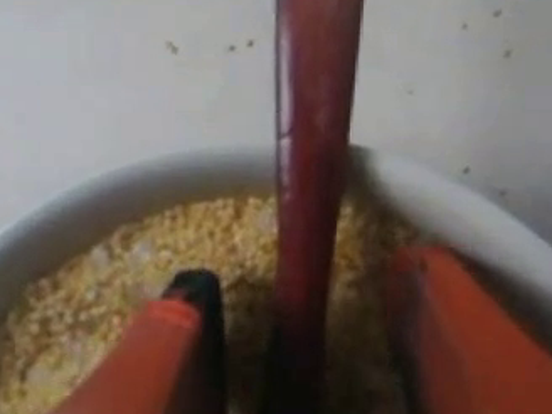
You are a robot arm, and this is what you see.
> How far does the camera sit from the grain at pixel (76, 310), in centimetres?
Approximately 13.6 centimetres.
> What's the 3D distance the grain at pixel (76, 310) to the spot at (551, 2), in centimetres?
~11.4 centimetres
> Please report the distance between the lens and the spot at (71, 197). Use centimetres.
It's roughly 12.9 centimetres from the lens.
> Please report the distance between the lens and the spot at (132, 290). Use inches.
It's 5.3 inches away.
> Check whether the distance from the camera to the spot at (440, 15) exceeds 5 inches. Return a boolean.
true
